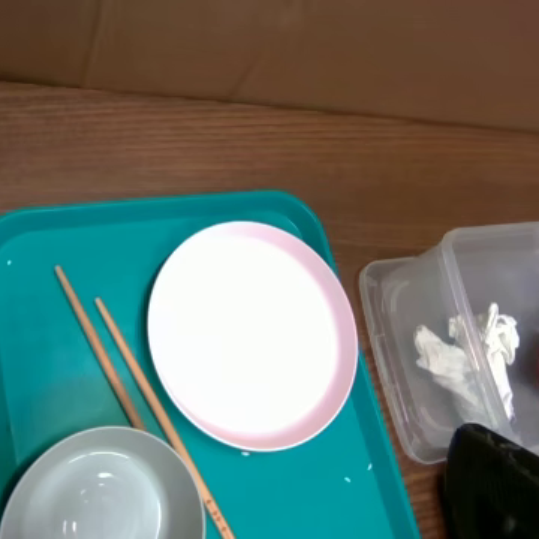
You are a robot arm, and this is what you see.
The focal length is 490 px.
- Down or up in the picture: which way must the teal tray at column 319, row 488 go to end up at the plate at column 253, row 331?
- Up.
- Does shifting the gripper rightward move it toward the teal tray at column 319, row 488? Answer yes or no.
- Yes.
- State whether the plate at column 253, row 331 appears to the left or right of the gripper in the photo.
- Right.
